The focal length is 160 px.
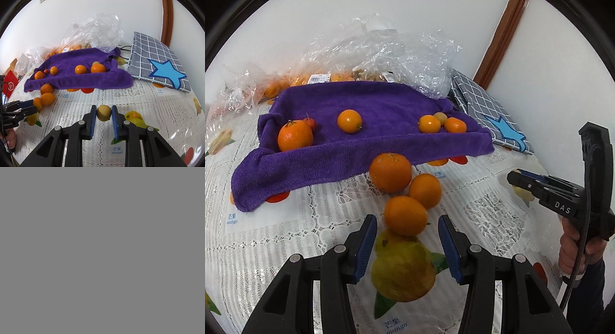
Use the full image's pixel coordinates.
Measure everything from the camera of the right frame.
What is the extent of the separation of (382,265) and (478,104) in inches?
18.45

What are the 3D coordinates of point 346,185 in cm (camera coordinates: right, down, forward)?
(-6.0, 0.8, 14.7)

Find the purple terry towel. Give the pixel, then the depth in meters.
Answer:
[369,144], 0.142 meters

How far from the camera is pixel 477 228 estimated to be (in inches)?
6.02

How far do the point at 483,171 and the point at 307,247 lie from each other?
24.6 cm

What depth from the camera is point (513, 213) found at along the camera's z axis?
0.18 m

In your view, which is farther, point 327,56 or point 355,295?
point 327,56

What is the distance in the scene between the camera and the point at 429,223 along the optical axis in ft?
0.48

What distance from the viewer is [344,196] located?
0.454 feet

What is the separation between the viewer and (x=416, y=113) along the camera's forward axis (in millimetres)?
283

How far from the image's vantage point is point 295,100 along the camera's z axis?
200mm

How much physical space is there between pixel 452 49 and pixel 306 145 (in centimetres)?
36.4

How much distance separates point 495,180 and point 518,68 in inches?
23.03

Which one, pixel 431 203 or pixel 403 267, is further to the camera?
pixel 431 203

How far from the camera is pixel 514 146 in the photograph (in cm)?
32.3

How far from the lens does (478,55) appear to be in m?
0.48

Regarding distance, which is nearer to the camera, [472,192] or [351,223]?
[351,223]

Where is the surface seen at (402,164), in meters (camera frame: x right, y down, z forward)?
(-0.005, -0.012, 0.144)
